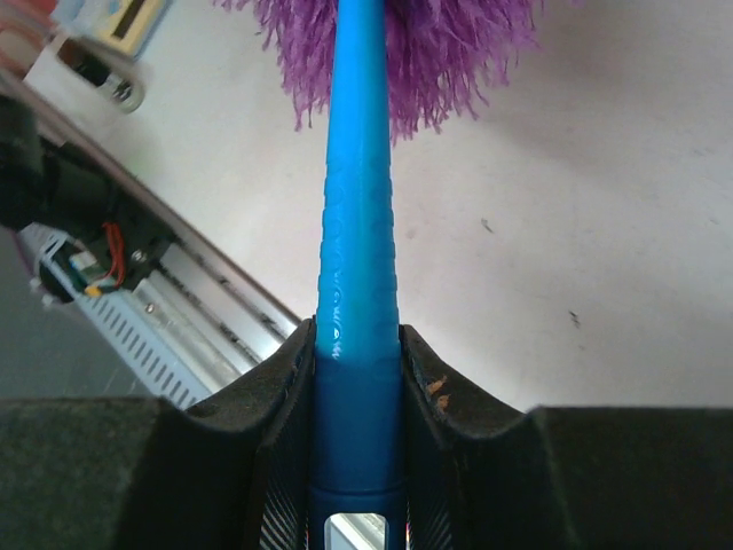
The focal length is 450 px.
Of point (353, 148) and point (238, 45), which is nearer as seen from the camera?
point (353, 148)

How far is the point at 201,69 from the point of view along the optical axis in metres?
0.447

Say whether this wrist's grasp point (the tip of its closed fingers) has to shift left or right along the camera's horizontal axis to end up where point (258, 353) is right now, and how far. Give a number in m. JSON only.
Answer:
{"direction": "left", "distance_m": 0.083}

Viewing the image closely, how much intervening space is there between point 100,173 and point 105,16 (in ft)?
0.639

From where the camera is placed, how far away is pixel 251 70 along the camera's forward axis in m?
0.422

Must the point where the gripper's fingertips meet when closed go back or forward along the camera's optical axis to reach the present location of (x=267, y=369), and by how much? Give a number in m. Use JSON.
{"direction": "back", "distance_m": 0.049}

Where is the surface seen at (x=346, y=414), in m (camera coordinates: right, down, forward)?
(-0.004, 0.030, 0.101)

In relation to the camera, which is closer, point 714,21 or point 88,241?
point 714,21

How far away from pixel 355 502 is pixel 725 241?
279 millimetres

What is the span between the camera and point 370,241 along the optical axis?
4.49 inches

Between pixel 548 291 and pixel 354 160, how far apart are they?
21.5 cm

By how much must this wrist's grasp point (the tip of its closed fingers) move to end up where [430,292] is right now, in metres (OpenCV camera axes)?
(0.047, -0.008, 0.170)

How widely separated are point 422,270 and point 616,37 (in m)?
0.208

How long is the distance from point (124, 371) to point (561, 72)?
1.409 ft

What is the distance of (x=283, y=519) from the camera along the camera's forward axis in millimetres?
74

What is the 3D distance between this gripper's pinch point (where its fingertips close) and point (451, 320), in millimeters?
172

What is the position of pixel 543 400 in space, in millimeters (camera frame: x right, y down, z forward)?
(111, 75, 280)

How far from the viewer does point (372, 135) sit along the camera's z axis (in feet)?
0.396

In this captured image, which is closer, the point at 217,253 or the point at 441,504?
the point at 441,504

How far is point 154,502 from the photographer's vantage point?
0.037m

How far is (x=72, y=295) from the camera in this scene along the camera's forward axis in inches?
17.64

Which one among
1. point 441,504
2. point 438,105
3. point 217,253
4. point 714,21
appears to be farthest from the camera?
point 217,253

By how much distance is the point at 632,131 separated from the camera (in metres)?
0.292

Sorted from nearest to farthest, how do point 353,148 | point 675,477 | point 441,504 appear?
point 675,477, point 441,504, point 353,148

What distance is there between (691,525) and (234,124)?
44.2 cm

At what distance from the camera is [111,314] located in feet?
1.385

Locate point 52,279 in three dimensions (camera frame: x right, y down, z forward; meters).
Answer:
(-0.320, -0.001, 0.460)
